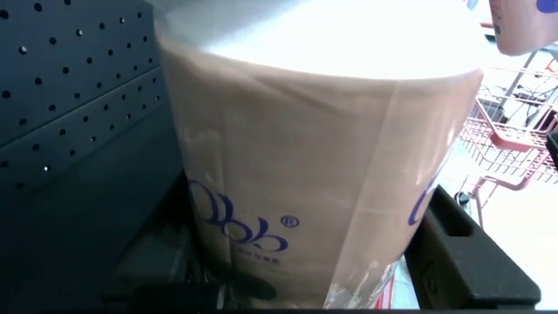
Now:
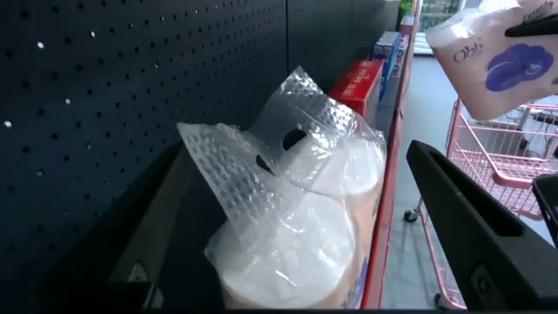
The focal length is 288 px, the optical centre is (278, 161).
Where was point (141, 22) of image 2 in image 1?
out of view
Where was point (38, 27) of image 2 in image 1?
out of view
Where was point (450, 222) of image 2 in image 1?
on the gripper
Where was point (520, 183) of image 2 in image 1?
[518, 145]
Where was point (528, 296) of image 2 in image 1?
on the gripper
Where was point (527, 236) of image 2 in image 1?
on the gripper
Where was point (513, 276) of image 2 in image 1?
on the gripper
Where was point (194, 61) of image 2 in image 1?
out of view
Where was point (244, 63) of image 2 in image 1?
out of view
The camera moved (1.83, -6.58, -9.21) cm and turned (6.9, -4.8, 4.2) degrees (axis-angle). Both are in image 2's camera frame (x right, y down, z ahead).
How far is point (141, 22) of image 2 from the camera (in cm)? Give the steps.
Same point in image 1: out of view, so can't triangulate
Depth by eye ~ 35.3 cm
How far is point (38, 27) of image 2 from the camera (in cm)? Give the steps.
Same point in image 1: out of view, so can't triangulate
Depth by eye ~ 25.6 cm
